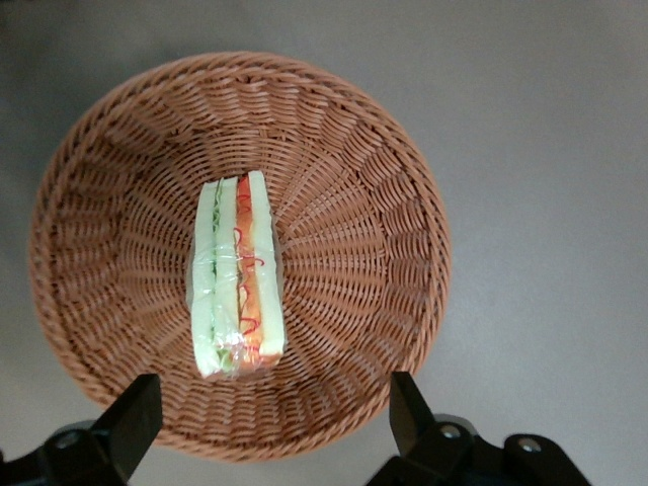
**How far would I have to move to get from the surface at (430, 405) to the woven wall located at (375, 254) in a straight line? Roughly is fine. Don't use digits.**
Fifteen centimetres.

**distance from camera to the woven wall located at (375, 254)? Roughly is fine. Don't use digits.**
Thirty-two centimetres.

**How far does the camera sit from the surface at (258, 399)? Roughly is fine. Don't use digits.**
Thirty-two centimetres.

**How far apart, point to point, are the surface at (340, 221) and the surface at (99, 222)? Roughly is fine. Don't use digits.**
Eighteen centimetres.

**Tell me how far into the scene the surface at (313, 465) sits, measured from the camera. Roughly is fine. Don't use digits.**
Thirty-six centimetres.

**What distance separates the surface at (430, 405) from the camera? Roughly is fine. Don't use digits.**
Thirty-five centimetres.

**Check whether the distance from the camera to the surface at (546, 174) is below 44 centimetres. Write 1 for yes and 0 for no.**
1

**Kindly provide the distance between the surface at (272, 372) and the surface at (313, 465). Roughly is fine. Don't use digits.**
Eleven centimetres.

